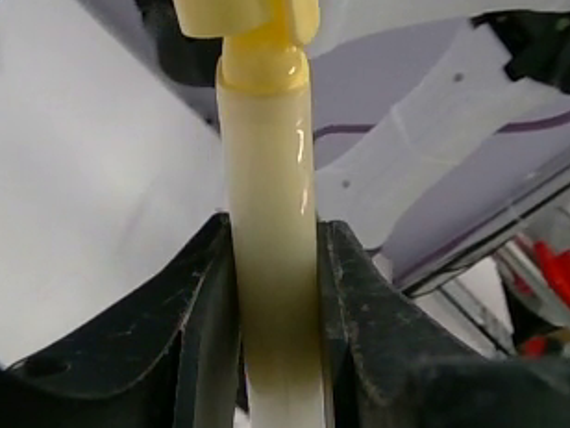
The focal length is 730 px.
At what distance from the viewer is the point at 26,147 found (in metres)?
0.566

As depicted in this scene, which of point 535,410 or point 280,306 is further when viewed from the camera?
point 280,306

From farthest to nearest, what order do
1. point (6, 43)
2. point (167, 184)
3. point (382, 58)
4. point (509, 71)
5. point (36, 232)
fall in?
point (382, 58)
point (167, 184)
point (6, 43)
point (36, 232)
point (509, 71)

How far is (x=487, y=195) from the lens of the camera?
0.895 metres

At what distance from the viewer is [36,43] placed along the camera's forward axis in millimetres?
654

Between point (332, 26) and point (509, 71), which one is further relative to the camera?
point (509, 71)

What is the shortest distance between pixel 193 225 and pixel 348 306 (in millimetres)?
595

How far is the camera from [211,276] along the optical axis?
10.9cm

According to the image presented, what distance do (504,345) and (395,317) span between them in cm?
111.7

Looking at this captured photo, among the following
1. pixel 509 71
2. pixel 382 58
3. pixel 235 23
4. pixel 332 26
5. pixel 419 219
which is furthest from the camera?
pixel 419 219

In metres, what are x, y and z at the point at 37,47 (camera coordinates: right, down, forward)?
(-0.224, -0.152, 0.653)

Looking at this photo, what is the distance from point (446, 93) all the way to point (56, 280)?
11.71 inches

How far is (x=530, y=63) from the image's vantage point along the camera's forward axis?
0.430 meters

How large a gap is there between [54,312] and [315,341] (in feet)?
1.456

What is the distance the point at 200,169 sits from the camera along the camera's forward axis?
752 millimetres

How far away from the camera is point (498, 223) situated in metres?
0.891

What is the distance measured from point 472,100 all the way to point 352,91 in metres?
0.395

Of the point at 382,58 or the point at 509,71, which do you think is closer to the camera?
the point at 509,71

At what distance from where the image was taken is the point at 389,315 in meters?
0.092

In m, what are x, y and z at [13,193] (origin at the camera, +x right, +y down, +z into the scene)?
(-0.195, -0.015, 0.528)

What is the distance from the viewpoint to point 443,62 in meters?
0.479

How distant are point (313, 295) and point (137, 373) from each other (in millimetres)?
34

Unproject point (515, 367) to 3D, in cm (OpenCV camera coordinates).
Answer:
(1.1, 0.7, 3.4)
